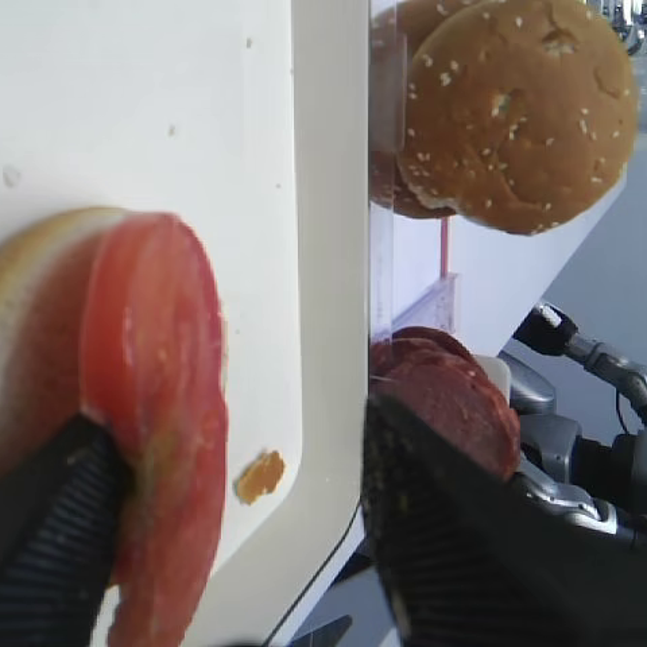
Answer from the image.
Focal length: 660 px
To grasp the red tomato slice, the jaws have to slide left.
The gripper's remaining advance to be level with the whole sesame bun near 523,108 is 5in.
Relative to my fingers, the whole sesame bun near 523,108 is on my right.
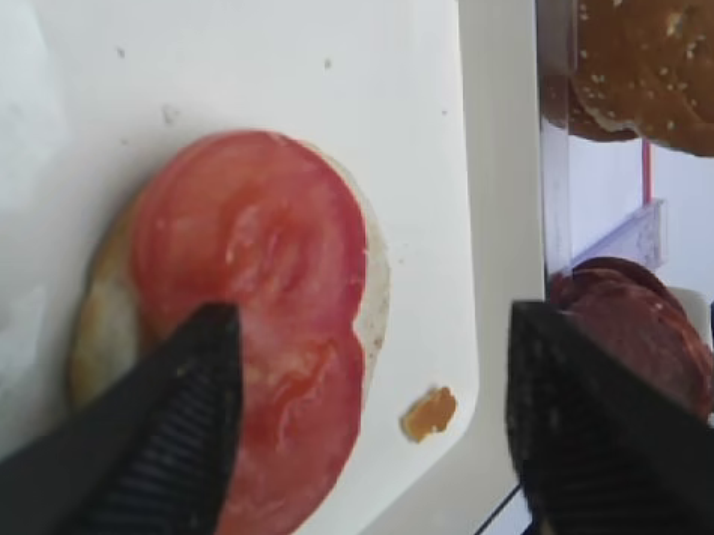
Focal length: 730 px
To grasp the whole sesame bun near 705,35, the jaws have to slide right.
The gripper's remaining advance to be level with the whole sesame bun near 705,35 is 5in.
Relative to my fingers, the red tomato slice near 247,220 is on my left.
